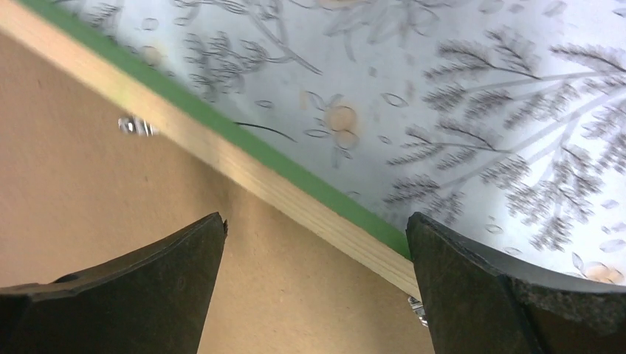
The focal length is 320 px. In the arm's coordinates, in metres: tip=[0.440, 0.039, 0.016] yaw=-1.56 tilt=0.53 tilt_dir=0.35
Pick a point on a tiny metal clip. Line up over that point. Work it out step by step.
Tiny metal clip: at (133, 125)
Where the gripper would land: (315, 217)
Error right in the image ≈ -0.098 m
Error up in the image ≈ 0.038 m
Image right, in the arm's axes = (cos(yaw), sin(yaw)) = (cos(-1.56), sin(-1.56)) = (0.011, -1.000)
Image up, in the arm's axes = (-sin(yaw), cos(yaw)) = (1.000, 0.011)
Move = error right × image right + error up × image up = -0.098 × (0.011, -1.000) + 0.038 × (1.000, 0.011) = (0.037, 0.098) m
New position = tip + move = (0.440, 0.039) + (0.037, 0.098) = (0.477, 0.137) m
Distance to move = √(0.037² + 0.098²) = 0.105 m
Already lined up (within 0.02 m)? 0.105 ≥ 0.02, so no
